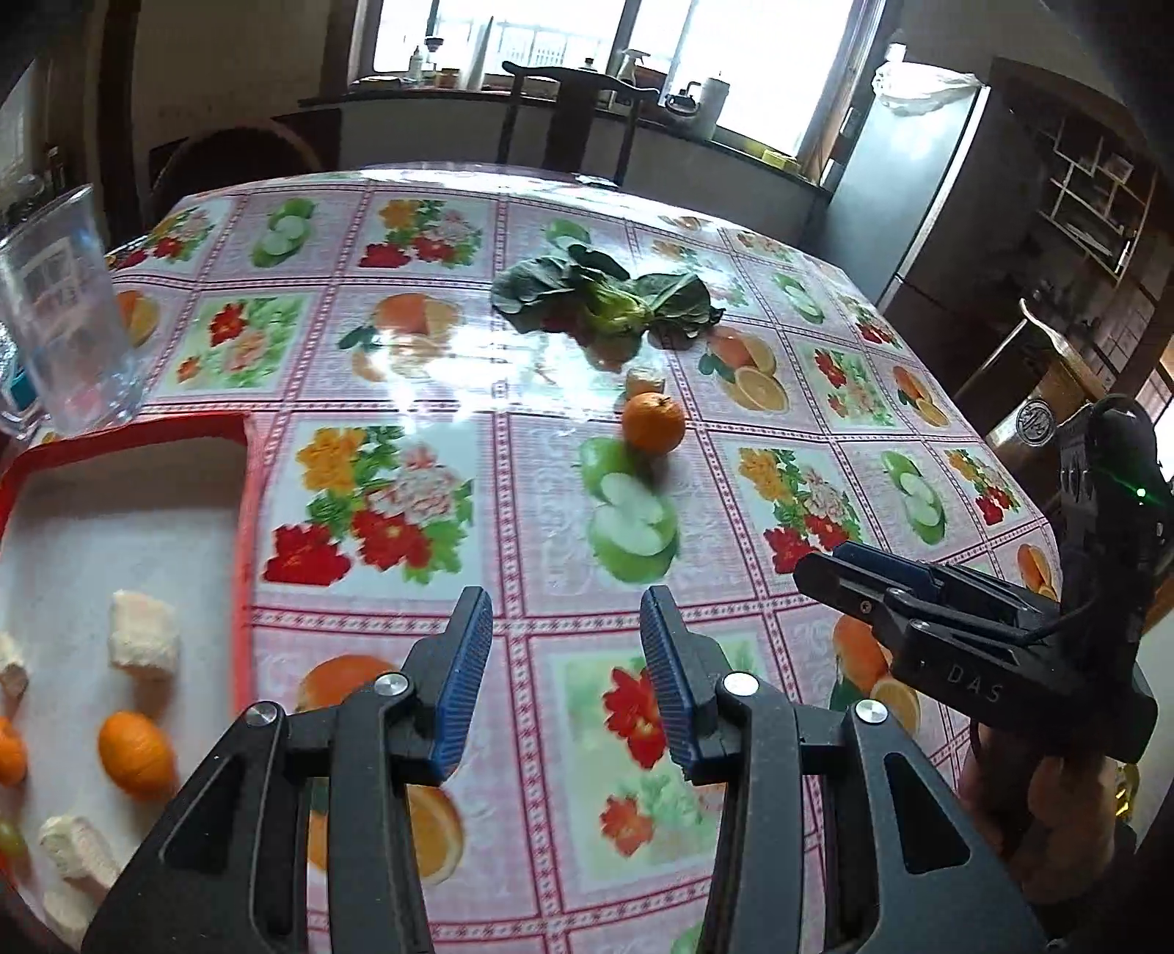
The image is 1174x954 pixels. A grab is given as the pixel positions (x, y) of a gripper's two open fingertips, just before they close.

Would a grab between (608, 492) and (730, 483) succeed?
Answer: No

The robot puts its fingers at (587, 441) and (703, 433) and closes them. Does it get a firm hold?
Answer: Yes

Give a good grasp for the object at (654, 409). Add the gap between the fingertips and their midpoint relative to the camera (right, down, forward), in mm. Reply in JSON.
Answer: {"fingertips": [[600, 436], [689, 430]], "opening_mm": 58, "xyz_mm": [47, -27, 250]}

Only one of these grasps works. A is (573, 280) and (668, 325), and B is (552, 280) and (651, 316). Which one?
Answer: B

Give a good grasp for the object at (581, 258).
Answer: [[541, 285], [656, 330]]

